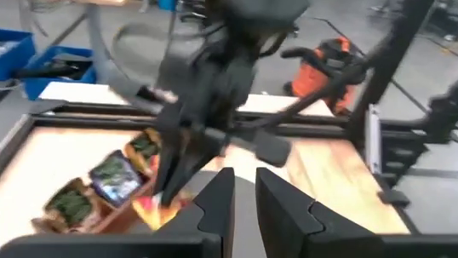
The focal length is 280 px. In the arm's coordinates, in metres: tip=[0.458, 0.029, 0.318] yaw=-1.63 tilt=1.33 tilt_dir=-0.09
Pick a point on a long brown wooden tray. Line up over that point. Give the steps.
Long brown wooden tray: pixel (96, 201)
Where the gripper would land: below the picture
Offset right in the picture ≈ -0.162 m
Offset up in the picture ≈ 0.185 m
Picture right, in the arm's axes = (cos(yaw), sin(yaw)) = (cos(-1.63), sin(-1.63)) = (-0.059, -0.998)
Picture up, in the arm's axes = (-sin(yaw), cos(yaw)) = (0.998, -0.059)
Move = offset right × picture right + offset up × picture up = -0.162 × (-0.059, -0.998) + 0.185 × (0.998, -0.059) = (0.194, 0.151) m
Target = tip + move = (0.458, 0.029) + (0.194, 0.151) = (0.652, 0.180) m
Length of the move = √(0.194² + 0.151²) = 0.246 m
Already lined up (within 0.02 m)? 0.246 ≥ 0.02, so no
